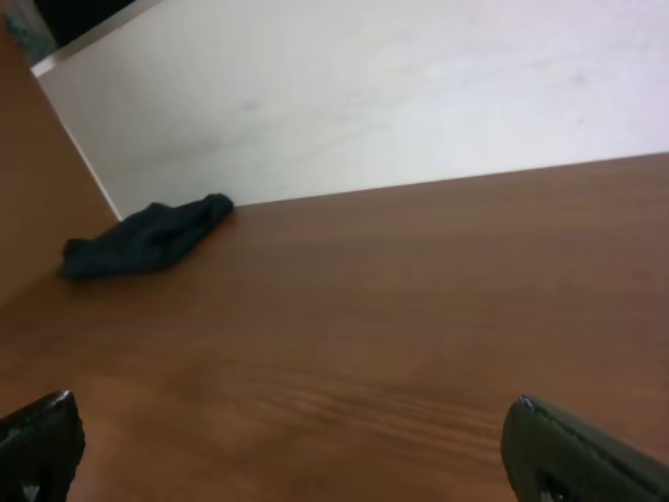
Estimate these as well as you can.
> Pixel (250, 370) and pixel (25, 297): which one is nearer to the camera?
pixel (250, 370)
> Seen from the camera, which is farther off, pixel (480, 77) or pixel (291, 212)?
pixel (291, 212)
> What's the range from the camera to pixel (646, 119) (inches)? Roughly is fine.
approx. 21 inches
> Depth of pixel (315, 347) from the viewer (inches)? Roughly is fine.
approx. 16 inches
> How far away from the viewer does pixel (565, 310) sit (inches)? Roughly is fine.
approx. 14 inches
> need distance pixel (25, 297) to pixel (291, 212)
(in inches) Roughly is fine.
approx. 22 inches
